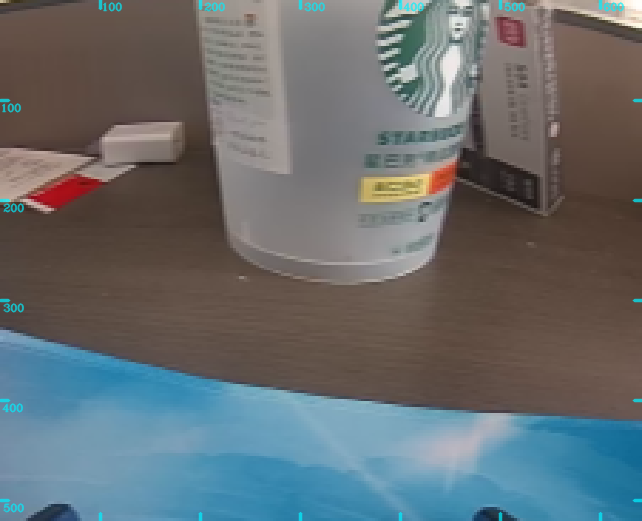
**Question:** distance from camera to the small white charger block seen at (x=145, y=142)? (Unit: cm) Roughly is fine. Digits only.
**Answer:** 38

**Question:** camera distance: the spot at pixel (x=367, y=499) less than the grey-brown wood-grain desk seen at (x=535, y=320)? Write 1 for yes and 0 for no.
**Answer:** 1

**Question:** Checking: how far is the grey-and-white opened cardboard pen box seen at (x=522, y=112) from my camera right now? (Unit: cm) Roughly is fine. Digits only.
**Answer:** 32

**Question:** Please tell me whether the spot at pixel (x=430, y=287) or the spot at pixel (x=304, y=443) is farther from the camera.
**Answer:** spot at pixel (x=430, y=287)

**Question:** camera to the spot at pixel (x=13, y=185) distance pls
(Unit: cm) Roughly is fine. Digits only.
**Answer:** 36

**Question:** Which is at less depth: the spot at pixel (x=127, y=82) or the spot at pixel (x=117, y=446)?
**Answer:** spot at pixel (x=117, y=446)

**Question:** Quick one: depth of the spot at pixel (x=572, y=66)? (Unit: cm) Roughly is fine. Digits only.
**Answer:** 35

